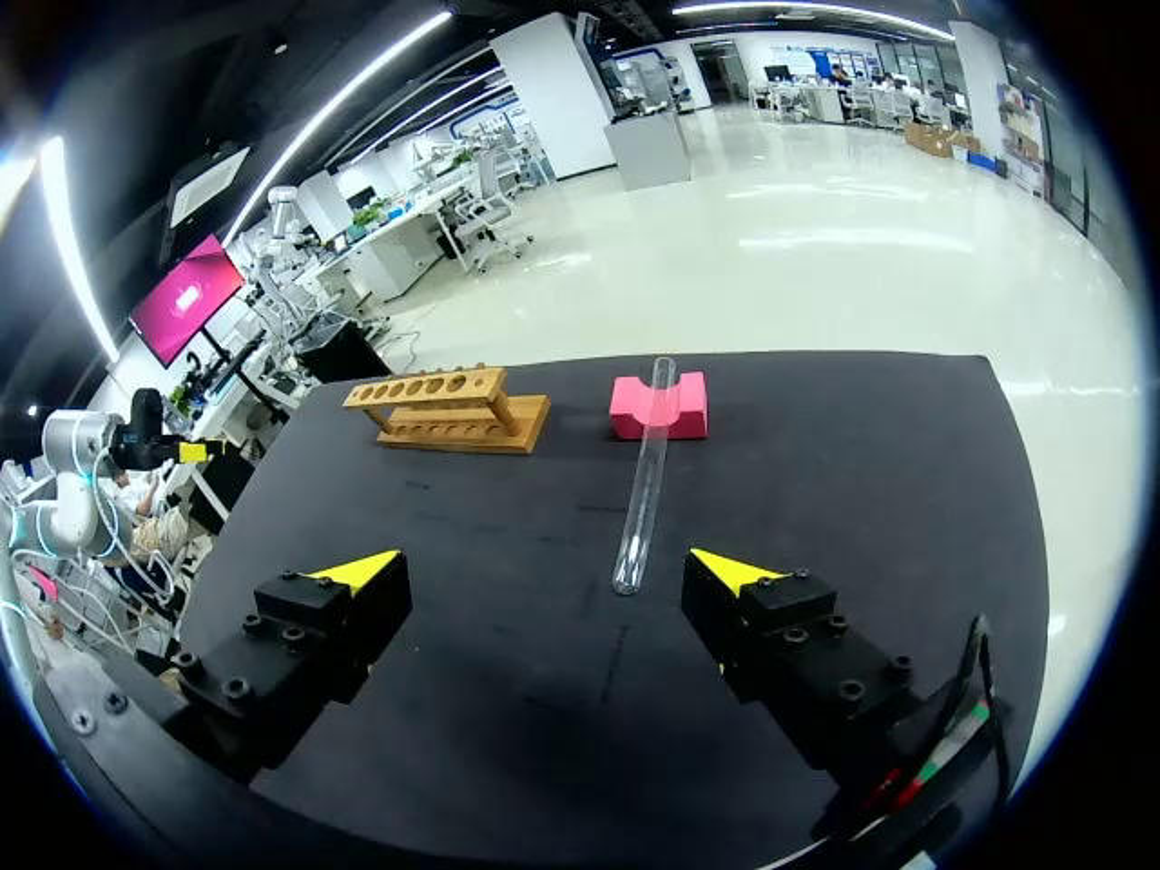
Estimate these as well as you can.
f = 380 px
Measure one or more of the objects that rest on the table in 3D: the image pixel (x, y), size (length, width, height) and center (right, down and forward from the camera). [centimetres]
pink block: [631, 401]; [8.0, 4.1, 3.9]; [7.0, -2.2, 32.6] cm

